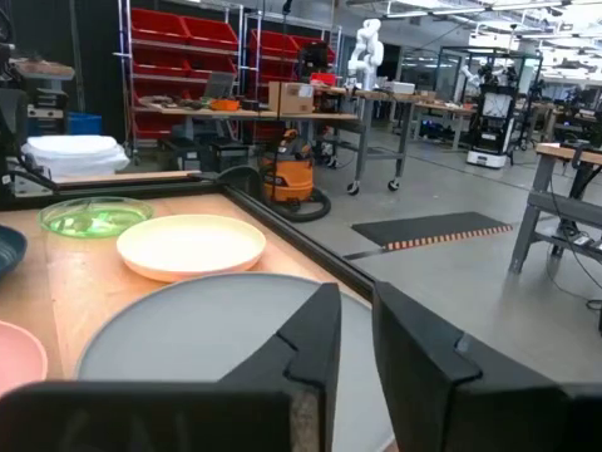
- how far is the surface at <270, 244> from the surface at <393, 259> in real life
A rough figure will do.
- roughly 88 inches
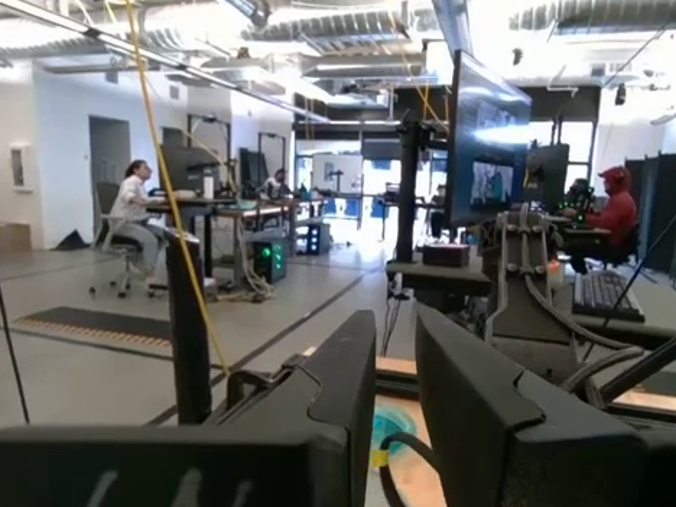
- how far is the surface at <406, 135> from the surface at <94, 42> in real life
A rough figure will do.
- roughly 182 inches
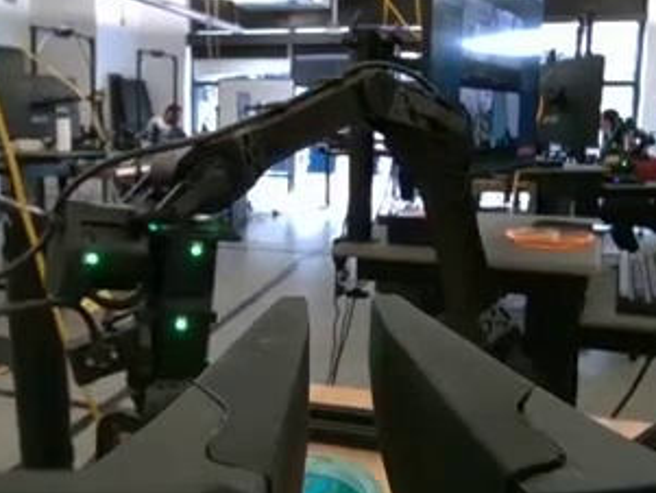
- how far is the surface at <240, 271> from the surface at <40, 138> in real life
A rough figure will do.
- roughly 60 inches
